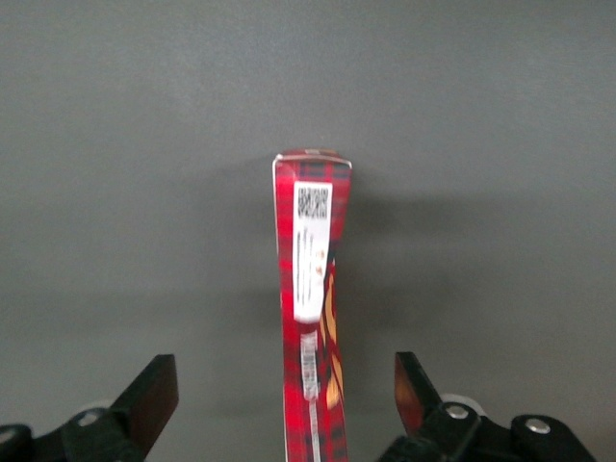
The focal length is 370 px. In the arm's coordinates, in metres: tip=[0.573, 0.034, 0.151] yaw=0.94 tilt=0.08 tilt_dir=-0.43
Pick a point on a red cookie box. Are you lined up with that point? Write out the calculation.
Red cookie box: at (310, 289)
Where the gripper would land: (286, 314)
Error right in the picture ≈ 0.013 m
Error up in the picture ≈ 0.016 m
Picture right, in the arm's axes = (cos(yaw), sin(yaw)) = (cos(0.94), sin(0.94)) = (0.590, 0.808)
Picture up, in the arm's axes = (-sin(yaw), cos(yaw)) = (-0.808, 0.590)
Move = error right × picture right + error up × picture up = 0.013 × (0.590, 0.808) + 0.016 × (-0.808, 0.590) = (-0.005, 0.020) m
Target = tip + move = (0.573, 0.034) + (-0.005, 0.020) = (0.568, 0.054) m
Length of the move = √((-0.005)² + 0.020²) = 0.021 m
Lined up (within 0.02 m)? 0.021 ≥ 0.02, so no
